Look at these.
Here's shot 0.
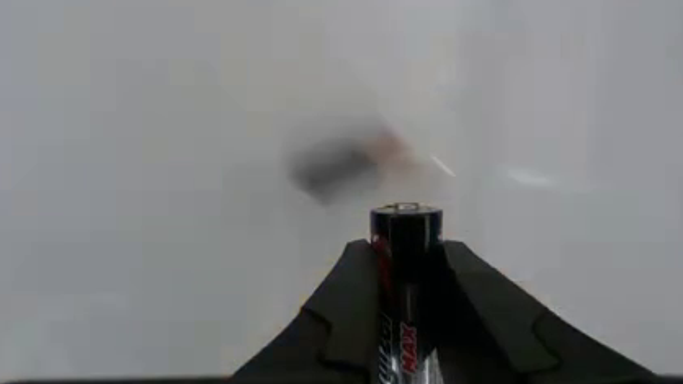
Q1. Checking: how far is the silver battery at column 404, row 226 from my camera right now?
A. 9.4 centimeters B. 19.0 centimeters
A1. A

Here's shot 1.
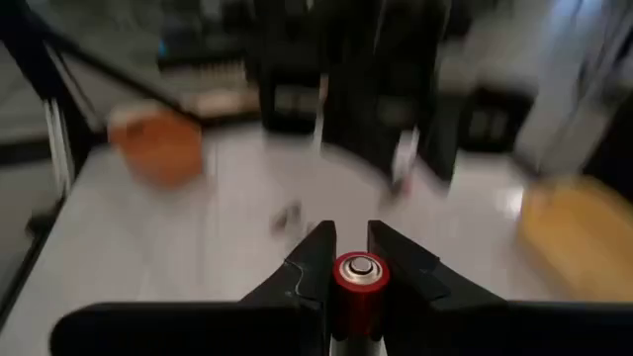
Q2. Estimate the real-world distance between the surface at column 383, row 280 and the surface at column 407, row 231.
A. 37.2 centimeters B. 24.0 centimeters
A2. A

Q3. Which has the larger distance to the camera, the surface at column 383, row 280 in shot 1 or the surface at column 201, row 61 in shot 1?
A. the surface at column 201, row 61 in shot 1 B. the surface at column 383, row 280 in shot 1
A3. A

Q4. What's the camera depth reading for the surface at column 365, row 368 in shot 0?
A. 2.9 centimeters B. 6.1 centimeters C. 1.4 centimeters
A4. B

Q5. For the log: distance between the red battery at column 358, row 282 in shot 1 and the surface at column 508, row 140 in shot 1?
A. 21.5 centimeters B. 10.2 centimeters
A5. A

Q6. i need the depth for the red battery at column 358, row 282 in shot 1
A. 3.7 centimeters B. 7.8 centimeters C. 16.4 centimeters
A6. B

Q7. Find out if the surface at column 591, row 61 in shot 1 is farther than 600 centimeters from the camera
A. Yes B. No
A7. B

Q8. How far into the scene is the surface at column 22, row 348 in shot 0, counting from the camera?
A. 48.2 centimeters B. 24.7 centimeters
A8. B

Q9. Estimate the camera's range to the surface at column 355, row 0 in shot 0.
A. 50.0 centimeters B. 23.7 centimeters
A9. B

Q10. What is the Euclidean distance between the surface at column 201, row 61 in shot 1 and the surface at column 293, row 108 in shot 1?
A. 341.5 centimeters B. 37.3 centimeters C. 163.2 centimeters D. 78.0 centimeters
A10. D

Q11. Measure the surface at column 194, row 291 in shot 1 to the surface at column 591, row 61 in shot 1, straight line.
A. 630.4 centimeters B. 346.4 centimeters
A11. B

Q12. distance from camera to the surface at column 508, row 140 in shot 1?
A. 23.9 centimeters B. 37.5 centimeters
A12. A

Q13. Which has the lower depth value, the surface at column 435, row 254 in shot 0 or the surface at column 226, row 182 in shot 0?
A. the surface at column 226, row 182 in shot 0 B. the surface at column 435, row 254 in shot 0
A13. B

